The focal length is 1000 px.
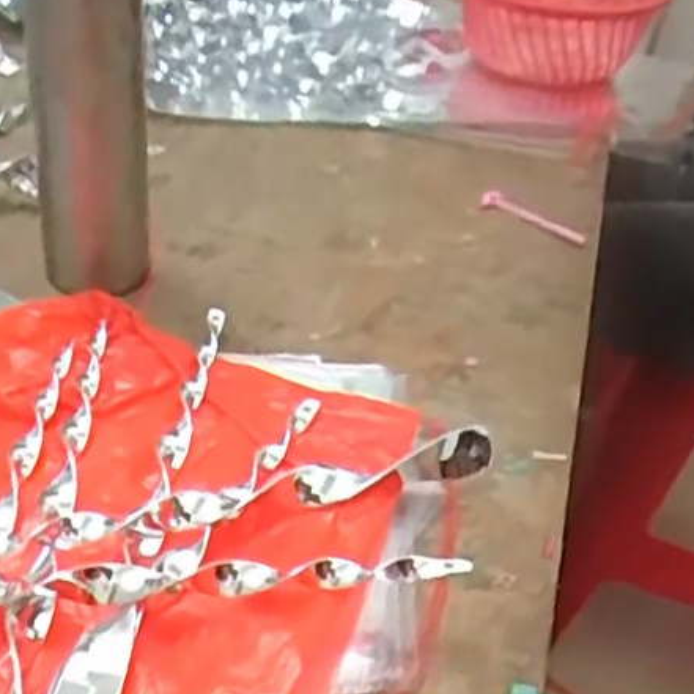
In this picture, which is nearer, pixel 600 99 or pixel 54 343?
pixel 54 343

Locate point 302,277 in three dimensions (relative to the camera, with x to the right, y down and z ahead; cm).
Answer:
(-3.0, -4.4, 66.2)

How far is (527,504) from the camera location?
0.506 meters

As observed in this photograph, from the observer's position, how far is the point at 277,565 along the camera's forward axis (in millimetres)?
426

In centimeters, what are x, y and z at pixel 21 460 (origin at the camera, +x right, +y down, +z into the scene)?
(-15.7, 5.4, 46.5)

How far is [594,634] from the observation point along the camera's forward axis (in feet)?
4.706

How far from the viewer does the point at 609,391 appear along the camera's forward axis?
1.121 metres

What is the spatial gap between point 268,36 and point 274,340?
18.38 inches

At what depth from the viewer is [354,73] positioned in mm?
957

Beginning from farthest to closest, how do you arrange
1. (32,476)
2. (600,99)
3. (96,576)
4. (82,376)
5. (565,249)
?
(600,99)
(565,249)
(82,376)
(32,476)
(96,576)

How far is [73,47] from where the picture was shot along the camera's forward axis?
1.803 ft

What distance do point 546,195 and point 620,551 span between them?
59.1 centimetres

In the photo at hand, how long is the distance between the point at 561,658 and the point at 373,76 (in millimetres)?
889

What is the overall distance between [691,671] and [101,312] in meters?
1.226

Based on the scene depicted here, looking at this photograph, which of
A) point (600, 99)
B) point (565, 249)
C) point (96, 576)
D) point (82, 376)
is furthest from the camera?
point (600, 99)

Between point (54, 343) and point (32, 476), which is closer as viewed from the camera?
point (32, 476)

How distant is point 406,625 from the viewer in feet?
1.392

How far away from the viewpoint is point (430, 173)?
2.683 ft

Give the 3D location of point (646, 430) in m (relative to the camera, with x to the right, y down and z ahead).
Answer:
(0.331, 0.097, 1.163)

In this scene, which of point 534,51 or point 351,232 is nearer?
point 351,232

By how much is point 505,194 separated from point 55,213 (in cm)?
35.8

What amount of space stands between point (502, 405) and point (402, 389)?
0.057 meters

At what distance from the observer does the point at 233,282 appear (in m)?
0.653
